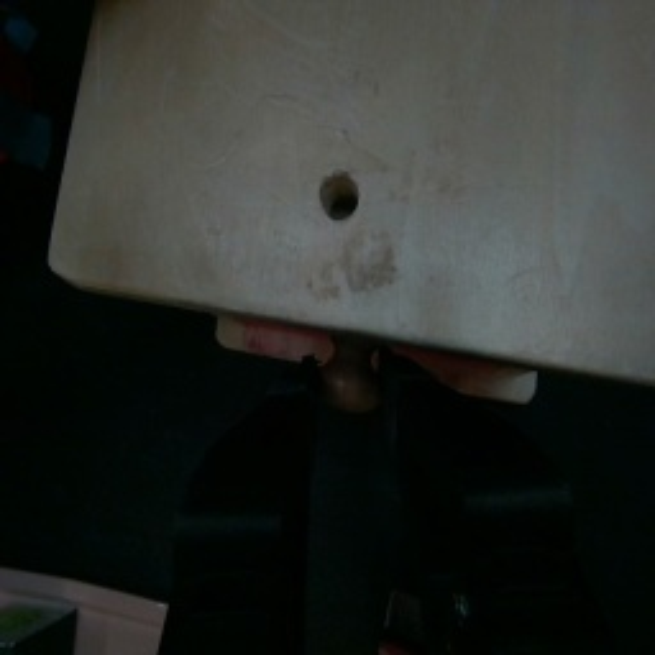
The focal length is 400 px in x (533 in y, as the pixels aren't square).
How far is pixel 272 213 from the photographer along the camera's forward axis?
85mm

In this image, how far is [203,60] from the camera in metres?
0.09

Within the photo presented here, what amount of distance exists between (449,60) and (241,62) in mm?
46

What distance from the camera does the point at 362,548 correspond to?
180mm

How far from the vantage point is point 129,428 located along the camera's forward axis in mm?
207

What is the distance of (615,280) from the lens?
78 millimetres

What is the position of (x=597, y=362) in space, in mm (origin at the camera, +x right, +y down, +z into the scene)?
(52, 5, 77)

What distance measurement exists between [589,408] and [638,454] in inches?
0.90

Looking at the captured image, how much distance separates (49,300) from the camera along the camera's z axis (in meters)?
0.23

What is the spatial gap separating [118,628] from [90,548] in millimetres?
33

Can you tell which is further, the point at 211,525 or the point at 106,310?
the point at 106,310

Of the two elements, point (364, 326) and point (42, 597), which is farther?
point (42, 597)

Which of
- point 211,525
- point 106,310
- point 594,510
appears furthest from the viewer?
point 106,310

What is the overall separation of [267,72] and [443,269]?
51mm

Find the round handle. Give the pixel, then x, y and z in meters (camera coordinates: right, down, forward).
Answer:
(344, 385), at (0.005, 0.014, 0.130)

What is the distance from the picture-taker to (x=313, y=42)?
0.09 meters

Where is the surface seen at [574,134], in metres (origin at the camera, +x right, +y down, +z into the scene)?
(0.050, -0.029, 0.081)

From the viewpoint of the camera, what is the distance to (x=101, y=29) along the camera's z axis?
0.315ft
